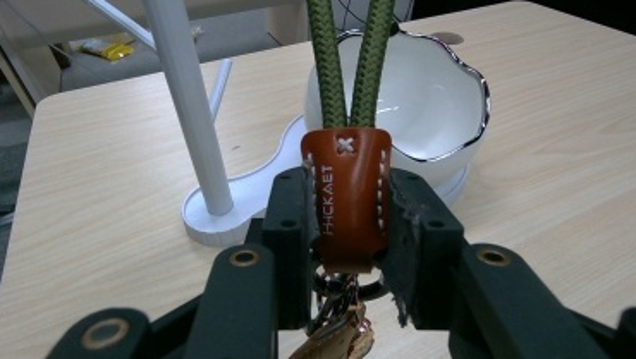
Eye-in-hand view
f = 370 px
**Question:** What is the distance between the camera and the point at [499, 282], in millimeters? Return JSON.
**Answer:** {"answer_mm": 63}

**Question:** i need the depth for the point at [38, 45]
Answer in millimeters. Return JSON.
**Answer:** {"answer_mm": 1294}

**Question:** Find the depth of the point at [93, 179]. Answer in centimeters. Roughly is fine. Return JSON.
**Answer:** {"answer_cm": 33}

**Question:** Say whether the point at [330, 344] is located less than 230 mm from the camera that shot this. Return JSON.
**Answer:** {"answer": true}

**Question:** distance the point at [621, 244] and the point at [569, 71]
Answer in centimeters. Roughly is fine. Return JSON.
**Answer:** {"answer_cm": 30}

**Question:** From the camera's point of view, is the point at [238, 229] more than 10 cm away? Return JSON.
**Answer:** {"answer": true}

